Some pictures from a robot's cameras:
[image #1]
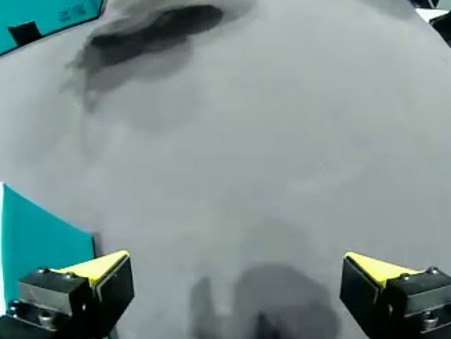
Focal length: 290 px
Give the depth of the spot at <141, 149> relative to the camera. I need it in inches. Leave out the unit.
12.7

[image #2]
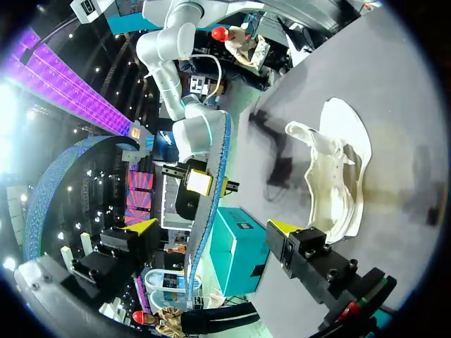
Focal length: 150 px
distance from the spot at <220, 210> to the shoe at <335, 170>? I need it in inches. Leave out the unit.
24.6

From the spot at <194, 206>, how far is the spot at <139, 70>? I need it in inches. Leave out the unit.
285.0

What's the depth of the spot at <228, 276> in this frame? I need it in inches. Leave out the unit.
16.7

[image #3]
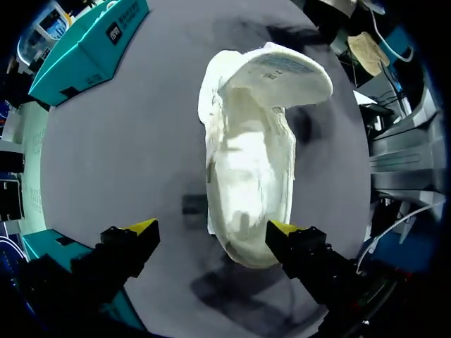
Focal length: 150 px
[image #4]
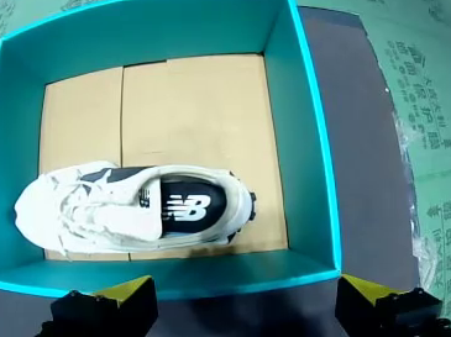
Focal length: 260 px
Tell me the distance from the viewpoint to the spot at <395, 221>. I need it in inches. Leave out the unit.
13.7

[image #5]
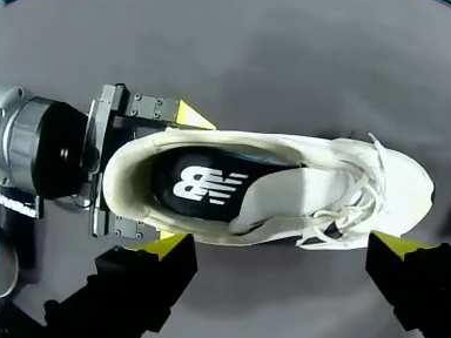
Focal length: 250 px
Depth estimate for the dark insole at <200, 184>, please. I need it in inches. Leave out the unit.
8.2

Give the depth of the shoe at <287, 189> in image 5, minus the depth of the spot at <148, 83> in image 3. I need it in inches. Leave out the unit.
-2.3

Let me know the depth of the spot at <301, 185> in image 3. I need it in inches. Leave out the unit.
8.6

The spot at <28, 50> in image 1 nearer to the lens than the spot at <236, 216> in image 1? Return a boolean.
False

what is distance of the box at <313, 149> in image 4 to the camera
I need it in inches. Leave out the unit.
9.1

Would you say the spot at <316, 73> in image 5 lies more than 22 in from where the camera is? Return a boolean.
False

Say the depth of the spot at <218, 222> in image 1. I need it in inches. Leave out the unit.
11.1

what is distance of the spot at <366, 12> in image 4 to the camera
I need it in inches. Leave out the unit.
53.9

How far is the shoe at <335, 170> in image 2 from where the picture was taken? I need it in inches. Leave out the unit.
7.0

